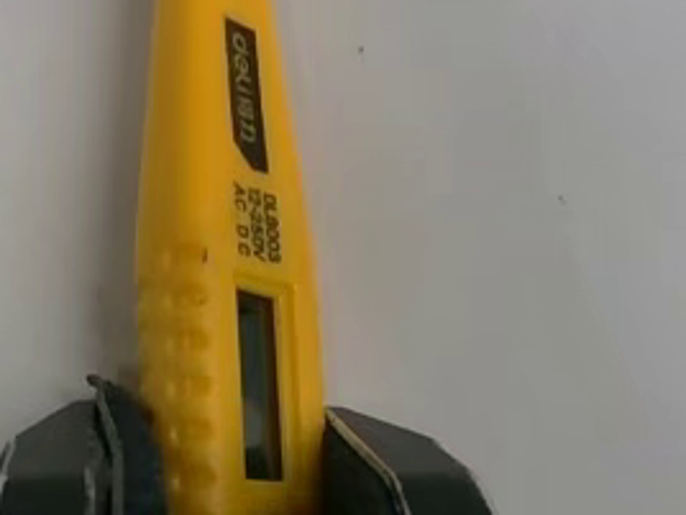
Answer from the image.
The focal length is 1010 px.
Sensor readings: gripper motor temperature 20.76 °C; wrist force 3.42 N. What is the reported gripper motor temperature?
The reported gripper motor temperature is 20.76 °C.
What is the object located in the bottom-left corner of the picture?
It is a dark finger of the gripper.
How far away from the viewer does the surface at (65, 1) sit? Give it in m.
0.107 metres
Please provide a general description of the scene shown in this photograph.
A yellow voltage tester pen with dark printed markings and a small display window lies against a plain, pale grey surface. Two dark gripper fingers are visible at the bottom of the image, one on either side of the tester. A few tiny dark specks can be seen on the otherwise bare surface.
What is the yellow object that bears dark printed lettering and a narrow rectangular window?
It is a voltage tester pen.
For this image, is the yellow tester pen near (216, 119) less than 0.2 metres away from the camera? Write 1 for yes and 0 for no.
1
